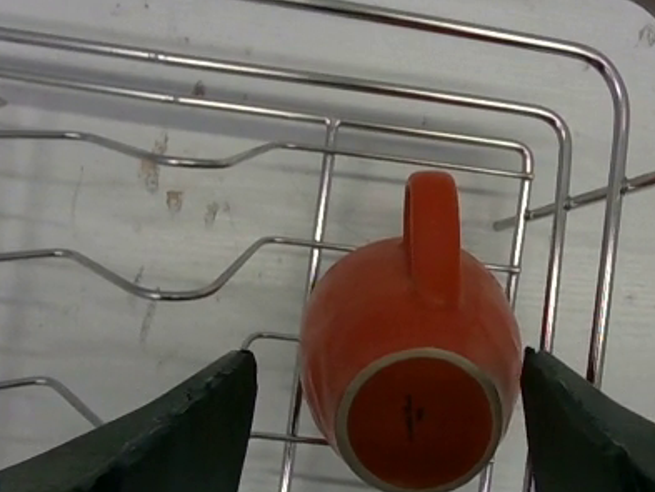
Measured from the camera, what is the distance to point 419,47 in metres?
0.23

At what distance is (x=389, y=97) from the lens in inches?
9.22

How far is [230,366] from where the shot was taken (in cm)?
13.8

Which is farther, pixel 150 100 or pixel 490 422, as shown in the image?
pixel 150 100

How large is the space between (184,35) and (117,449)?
181 millimetres

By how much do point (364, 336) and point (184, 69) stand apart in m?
0.14

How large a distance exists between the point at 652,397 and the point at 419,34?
0.15 m

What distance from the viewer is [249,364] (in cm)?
15.1

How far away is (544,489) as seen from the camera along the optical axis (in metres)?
0.12

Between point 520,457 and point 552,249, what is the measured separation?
0.244 ft

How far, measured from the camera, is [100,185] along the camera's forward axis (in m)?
0.24

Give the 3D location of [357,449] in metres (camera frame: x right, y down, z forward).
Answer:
(0.006, 0.042, 0.133)

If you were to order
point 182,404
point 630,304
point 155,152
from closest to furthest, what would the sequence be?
1. point 182,404
2. point 630,304
3. point 155,152

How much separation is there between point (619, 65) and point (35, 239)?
21.5 cm

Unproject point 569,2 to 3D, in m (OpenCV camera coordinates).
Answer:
(0.088, -0.089, 0.232)

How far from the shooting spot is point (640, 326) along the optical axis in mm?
217

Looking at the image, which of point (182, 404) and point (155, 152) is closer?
point (182, 404)

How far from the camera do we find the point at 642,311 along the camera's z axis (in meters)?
0.22

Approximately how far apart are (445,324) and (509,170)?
0.364 feet

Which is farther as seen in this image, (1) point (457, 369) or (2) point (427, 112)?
(2) point (427, 112)

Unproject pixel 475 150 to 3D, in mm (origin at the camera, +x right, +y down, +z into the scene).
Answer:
(53, -34, 230)

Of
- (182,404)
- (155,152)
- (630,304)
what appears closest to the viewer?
(182,404)

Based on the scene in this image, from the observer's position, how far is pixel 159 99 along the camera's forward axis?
0.789ft
